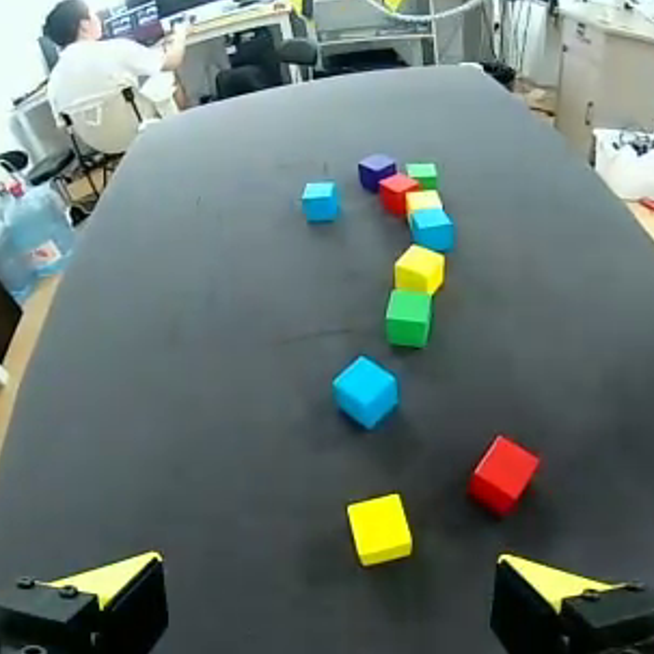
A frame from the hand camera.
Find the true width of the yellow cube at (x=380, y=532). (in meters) 0.031 meters
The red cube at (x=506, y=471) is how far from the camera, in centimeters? 24.8 centimeters
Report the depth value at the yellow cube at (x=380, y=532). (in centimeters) 24.1 centimeters
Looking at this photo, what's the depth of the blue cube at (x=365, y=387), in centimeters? 29.4 centimeters
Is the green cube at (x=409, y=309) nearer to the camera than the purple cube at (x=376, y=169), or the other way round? the green cube
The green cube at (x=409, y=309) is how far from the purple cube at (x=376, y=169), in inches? 8.4 inches
